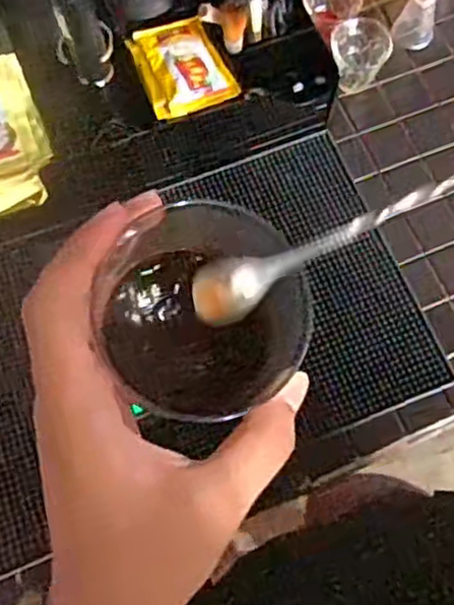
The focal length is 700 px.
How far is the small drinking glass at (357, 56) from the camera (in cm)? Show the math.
Edge pixels: (358, 16), (358, 93)
True size: about 8.3 cm
Size in pixels = 93 - 16 = 77 px
Distance from the camera = focal length * true size / size in pixels = 700 * 8.3 / 77 = 75.5 cm
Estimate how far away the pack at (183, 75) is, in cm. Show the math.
Edge pixels: (165, 24), (201, 112)
True size: about 9.0 cm
Size in pixels = sqrt((201 - 165)^2 + (112 - 24)^2) = 95 px
Distance from the camera = focal length * true size / size in pixels = 700 * 9.0 / 95 = 66.3 cm
